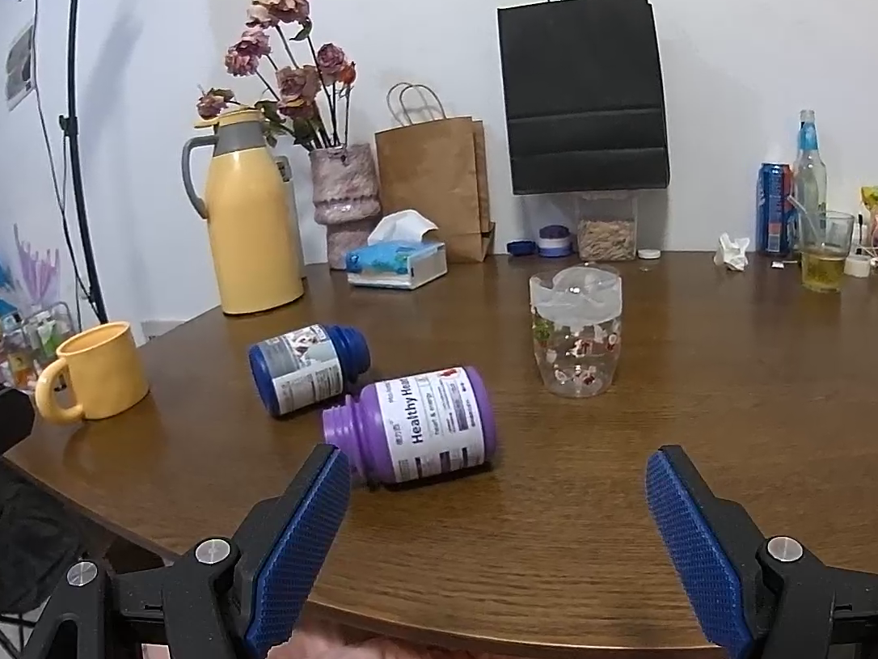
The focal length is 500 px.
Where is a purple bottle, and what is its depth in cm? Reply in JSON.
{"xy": [418, 426], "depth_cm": 27.7}
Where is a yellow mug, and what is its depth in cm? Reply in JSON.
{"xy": [99, 361], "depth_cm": 37.2}
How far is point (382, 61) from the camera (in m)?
0.877
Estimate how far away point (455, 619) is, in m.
0.194
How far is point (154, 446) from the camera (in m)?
0.339
